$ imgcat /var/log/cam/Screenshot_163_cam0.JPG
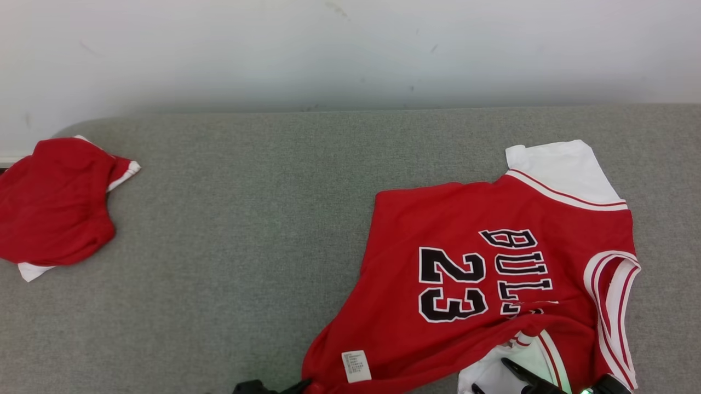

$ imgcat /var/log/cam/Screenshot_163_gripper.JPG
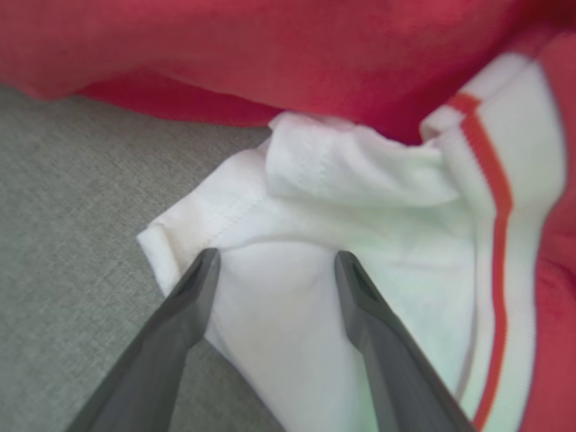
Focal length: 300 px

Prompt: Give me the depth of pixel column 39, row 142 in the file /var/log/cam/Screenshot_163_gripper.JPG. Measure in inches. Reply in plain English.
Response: Roughly 4 inches from the viewpoint.

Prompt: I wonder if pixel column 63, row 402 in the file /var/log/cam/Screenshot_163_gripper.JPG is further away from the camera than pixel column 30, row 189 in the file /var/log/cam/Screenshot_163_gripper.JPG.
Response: no

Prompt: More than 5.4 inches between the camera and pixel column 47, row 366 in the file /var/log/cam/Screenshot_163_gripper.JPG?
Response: no

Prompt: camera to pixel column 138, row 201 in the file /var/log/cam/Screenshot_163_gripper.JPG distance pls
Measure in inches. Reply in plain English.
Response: Maybe 4 inches.

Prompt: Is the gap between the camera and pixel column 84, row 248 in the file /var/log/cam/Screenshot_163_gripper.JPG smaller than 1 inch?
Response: no

